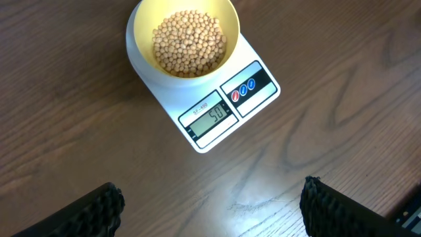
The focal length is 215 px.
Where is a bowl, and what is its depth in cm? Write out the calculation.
Pixel: (142, 24)
Opposite edges: (135, 40), (237, 40)
Apparent span = 237 - 135 = 102 px
True span ≈ 11.6 cm
Depth = focal length * true span / apparent span = 215 * 11.6 / 102 = 24.5 cm
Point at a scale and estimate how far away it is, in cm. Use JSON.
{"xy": [226, 108], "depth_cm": 29.9}
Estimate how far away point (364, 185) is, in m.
0.320
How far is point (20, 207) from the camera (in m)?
0.287
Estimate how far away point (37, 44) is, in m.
0.311
